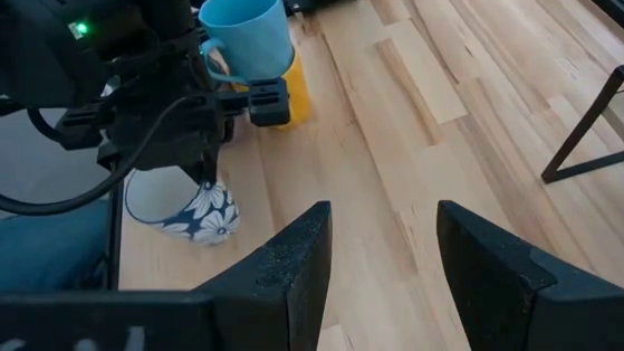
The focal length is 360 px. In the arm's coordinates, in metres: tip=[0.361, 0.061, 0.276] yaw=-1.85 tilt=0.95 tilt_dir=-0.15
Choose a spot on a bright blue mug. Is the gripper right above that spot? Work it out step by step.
Bright blue mug: at (247, 31)
Spot straight below the gripper: (417, 330)
Gap right in the picture ≈ -0.140 m
Gap up in the picture ≈ 0.255 m
Picture right, in the arm's axes = (cos(yaw), sin(yaw)) = (cos(-1.85), sin(-1.85)) = (-0.276, -0.961)
Picture up, in the arm's axes = (-sin(yaw), cos(yaw)) = (0.961, -0.276)
Move = gap right × picture right + gap up × picture up = -0.140 × (-0.276, -0.961) + 0.255 × (0.961, -0.276) = (0.284, 0.064) m
New position = tip + move = (0.361, 0.061) + (0.284, 0.064) = (0.645, 0.125) m
Length of the move = √(0.284² + 0.064²) = 0.291 m
Lined up (within 0.02 m)? 0.291 ≥ 0.02, so no
